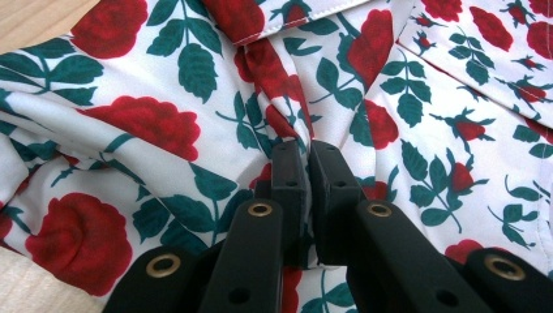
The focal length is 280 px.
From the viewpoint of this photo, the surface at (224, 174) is 9.3 centimetres away.
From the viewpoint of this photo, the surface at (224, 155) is 9.5 centimetres away.
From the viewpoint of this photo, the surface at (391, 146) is 10.9 centimetres away.
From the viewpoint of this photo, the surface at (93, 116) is 9.0 centimetres away.
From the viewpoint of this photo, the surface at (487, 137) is 14.4 centimetres away.
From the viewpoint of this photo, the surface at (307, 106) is 10.8 centimetres away.
